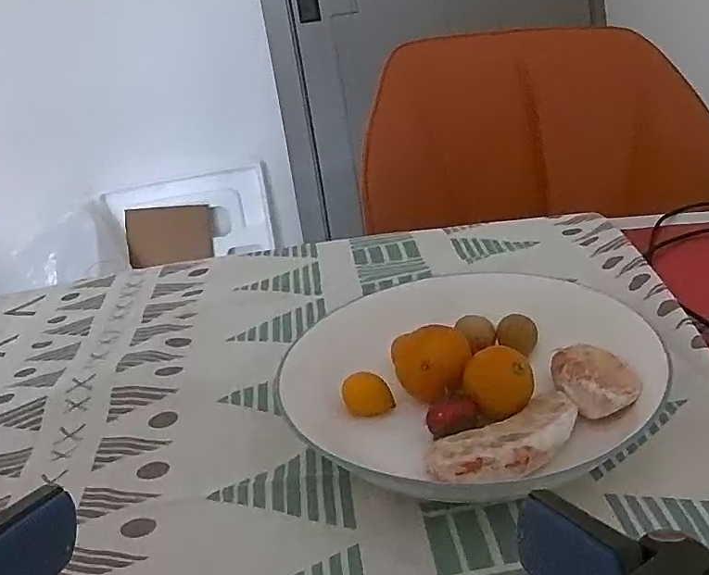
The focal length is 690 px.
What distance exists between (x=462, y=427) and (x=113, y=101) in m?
1.648

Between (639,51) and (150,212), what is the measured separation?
4.416 ft

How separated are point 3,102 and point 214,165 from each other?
2.086 feet

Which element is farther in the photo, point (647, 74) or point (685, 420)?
point (647, 74)

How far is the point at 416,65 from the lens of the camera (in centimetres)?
82.8

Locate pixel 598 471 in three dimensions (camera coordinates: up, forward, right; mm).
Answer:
(-87, 313, 120)

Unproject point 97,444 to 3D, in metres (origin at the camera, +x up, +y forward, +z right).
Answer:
(-0.093, 0.385, -0.152)

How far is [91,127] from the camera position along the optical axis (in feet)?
5.713

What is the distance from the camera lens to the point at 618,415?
322 mm

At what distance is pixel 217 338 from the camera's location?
0.487 meters

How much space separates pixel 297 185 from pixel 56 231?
64.8 centimetres

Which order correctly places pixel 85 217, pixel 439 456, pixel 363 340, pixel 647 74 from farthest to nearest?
pixel 85 217 > pixel 647 74 > pixel 363 340 > pixel 439 456

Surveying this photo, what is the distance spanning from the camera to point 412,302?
1.425 ft

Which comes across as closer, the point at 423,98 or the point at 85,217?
the point at 423,98

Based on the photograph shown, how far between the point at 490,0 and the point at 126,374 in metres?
1.524

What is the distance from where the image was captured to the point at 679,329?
38.9cm

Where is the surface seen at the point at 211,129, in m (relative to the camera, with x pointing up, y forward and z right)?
(0.419, 1.760, -0.369)

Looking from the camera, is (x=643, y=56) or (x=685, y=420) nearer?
(x=685, y=420)

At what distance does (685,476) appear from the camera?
11.69 inches

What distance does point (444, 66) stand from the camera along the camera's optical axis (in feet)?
2.739

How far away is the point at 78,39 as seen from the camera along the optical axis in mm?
1645

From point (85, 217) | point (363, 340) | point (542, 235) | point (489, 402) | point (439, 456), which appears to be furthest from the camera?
point (85, 217)

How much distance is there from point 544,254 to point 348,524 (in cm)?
32.0
